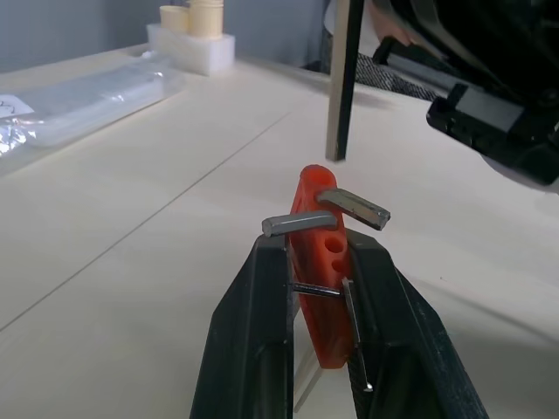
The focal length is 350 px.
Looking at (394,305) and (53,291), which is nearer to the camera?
(394,305)

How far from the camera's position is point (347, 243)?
0.082 metres

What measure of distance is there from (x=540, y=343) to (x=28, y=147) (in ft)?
1.468

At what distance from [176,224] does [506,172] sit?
0.235 metres

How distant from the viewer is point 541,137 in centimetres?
8.9

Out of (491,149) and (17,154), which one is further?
(17,154)

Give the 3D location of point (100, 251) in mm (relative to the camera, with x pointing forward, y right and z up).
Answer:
(246, -130, -28)

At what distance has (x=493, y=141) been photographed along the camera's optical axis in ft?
0.319

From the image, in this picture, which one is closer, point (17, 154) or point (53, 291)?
point (53, 291)

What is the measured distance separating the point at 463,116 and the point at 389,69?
0.122ft

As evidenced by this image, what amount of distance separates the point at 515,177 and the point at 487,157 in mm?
10

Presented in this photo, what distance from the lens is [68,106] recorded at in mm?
355

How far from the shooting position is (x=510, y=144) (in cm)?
9.4

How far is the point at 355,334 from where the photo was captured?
0.065 m

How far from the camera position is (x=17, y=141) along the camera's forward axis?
31.0cm

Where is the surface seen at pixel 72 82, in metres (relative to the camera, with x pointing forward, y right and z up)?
(0.389, -0.240, 0.150)

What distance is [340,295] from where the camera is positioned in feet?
0.240
